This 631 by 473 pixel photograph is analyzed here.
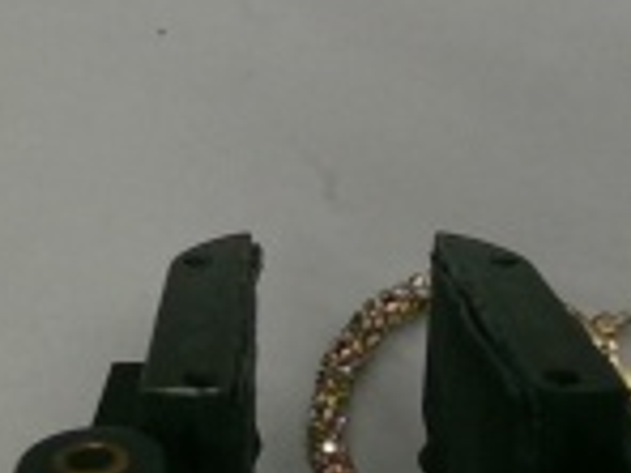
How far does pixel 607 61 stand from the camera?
148 millimetres

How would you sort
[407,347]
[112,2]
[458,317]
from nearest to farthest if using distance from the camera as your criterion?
[458,317]
[407,347]
[112,2]

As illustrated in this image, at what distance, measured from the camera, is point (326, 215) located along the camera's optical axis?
0.432ft

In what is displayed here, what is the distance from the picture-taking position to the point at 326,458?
114 mm

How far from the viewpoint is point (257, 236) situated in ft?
0.42

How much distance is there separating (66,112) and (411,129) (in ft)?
0.17

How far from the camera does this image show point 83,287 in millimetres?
124

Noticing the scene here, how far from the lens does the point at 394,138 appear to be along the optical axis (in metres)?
0.14

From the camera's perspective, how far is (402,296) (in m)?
0.12

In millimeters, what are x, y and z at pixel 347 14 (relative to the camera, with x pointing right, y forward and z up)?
(5, 150, 36)

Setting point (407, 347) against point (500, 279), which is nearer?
point (500, 279)

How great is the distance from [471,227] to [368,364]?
0.03 meters

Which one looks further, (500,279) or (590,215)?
(590,215)

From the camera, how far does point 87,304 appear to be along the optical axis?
12.3cm

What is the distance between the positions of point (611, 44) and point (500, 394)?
0.09 metres

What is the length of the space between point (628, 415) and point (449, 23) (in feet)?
0.30

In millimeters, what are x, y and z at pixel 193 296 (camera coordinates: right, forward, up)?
(-11, 86, -6)
